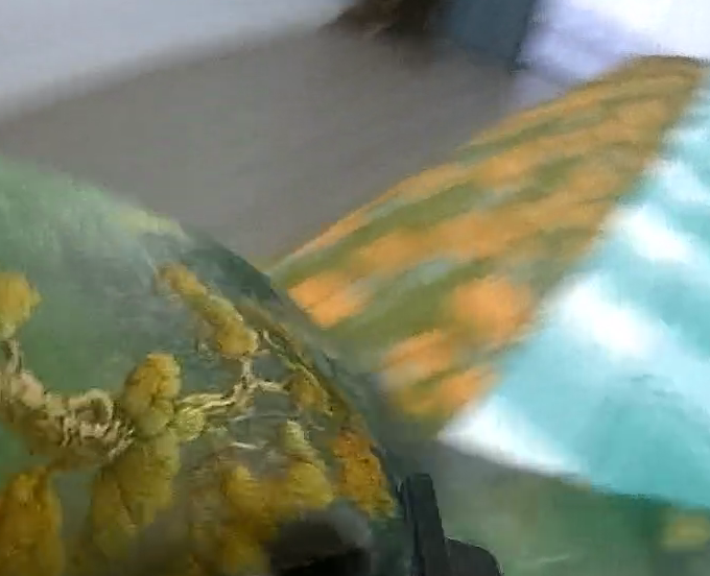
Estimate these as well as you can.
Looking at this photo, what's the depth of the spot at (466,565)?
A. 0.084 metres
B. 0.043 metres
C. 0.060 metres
A

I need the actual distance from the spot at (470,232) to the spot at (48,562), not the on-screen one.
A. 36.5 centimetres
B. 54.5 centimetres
A

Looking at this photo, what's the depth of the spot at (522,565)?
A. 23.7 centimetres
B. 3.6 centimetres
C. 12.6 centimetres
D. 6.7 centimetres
A

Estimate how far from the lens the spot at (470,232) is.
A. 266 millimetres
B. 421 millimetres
B

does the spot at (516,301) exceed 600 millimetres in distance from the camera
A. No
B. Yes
A

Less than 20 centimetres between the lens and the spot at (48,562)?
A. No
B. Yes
B

